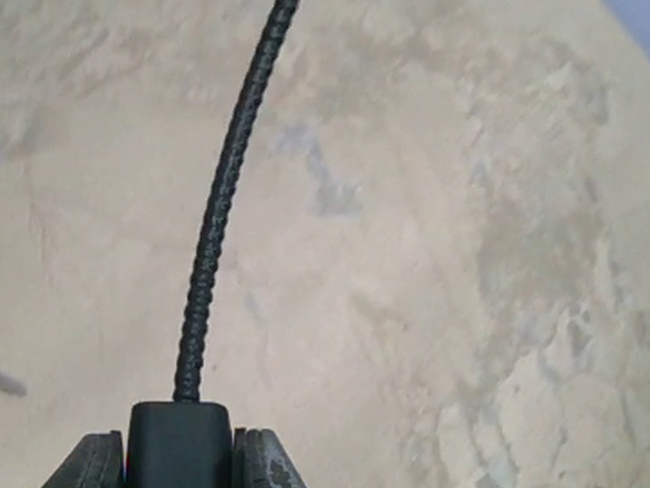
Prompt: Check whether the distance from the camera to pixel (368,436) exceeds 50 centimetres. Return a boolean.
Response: False

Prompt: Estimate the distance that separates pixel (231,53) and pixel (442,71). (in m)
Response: 0.148 metres

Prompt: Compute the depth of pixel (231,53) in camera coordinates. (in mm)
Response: 407 millimetres

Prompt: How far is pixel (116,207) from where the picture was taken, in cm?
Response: 33.2 centimetres

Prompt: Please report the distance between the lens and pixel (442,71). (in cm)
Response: 49.6 centimetres

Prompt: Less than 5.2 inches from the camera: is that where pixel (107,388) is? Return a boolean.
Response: False

